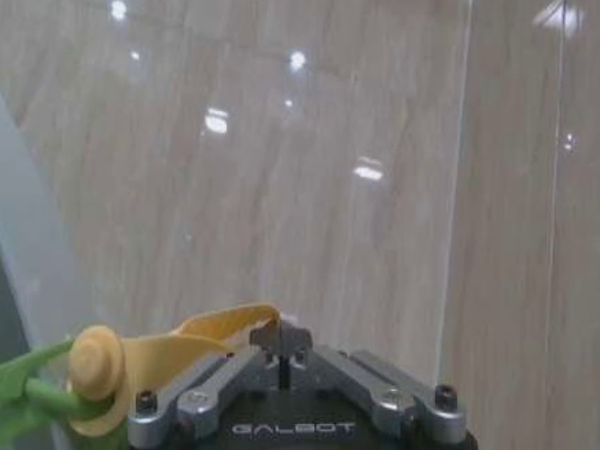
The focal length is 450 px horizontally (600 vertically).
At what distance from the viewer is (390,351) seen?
69.3cm

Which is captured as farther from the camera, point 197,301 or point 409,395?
point 197,301

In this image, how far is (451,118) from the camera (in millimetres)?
757

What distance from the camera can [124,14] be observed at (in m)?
0.70

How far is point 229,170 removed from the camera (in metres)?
0.70

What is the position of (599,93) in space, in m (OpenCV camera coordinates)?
(0.294, -0.098, 0.458)

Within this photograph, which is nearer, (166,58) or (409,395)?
(409,395)

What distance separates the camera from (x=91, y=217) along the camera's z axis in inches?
26.46

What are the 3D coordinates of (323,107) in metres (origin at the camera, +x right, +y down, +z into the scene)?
(0.037, -0.145, 0.729)

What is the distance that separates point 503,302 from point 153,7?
0.61 m

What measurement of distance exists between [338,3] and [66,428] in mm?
708

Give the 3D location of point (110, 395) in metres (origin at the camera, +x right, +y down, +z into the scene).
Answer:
(-0.064, 0.043, 0.147)

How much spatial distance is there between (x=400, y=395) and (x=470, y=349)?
519 millimetres

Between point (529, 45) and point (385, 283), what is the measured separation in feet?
1.04

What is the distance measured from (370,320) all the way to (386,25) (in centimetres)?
37.3

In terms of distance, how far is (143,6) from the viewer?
2.326 feet

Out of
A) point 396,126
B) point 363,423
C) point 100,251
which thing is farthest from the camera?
point 396,126

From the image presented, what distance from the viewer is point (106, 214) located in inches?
26.57

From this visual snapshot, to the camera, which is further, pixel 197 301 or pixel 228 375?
pixel 197 301

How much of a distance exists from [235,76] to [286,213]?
18.9cm

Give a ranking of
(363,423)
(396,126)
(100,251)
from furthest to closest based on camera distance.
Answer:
(396,126), (100,251), (363,423)

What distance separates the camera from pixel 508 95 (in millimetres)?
630

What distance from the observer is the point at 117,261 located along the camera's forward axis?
2.196ft
